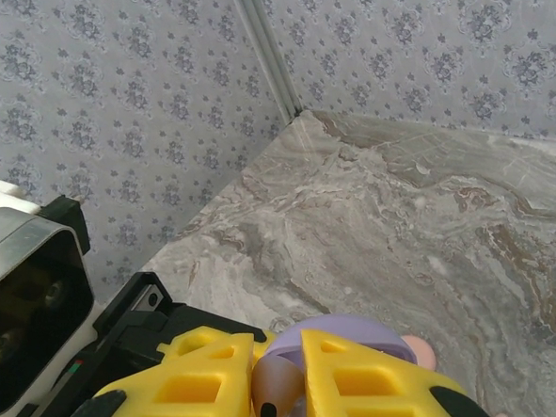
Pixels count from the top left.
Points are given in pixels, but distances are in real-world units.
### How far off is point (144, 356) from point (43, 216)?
5.9 centimetres.

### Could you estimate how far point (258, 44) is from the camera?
78.2 centimetres.

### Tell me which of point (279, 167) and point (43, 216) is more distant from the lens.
Point (279, 167).

